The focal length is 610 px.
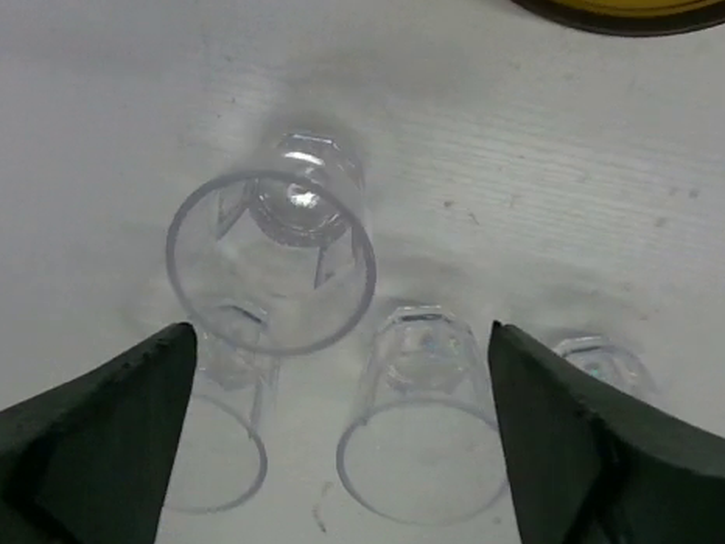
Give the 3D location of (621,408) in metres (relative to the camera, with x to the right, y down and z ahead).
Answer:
(0.040, 0.021, 0.093)

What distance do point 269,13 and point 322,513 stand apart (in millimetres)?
262

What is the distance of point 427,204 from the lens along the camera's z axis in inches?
9.63

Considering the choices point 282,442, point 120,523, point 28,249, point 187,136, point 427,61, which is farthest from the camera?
point 282,442

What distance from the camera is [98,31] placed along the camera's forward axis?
222 millimetres

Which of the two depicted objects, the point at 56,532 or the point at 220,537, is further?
the point at 220,537

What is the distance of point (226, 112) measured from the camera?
0.233m

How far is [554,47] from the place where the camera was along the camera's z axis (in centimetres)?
21.1

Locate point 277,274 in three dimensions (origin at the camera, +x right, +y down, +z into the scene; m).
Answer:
(-0.037, 0.001, 0.267)

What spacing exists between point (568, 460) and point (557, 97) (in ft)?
0.530

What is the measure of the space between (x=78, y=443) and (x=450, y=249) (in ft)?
0.611

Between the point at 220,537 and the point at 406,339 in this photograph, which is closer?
the point at 406,339

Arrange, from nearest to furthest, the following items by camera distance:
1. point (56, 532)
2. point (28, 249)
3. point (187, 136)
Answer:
1. point (56, 532)
2. point (187, 136)
3. point (28, 249)

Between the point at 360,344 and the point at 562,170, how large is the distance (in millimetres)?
118

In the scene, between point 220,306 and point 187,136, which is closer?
point 187,136

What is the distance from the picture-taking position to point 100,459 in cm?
9.5

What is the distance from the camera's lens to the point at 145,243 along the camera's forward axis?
265mm

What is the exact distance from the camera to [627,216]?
0.786ft

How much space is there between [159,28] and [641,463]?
21.5 centimetres

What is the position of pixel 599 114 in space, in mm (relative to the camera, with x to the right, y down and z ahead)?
(88, -58, 221)

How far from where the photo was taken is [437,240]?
0.252 m

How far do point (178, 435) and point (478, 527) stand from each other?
0.251 meters

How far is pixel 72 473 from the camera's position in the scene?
8.6 centimetres
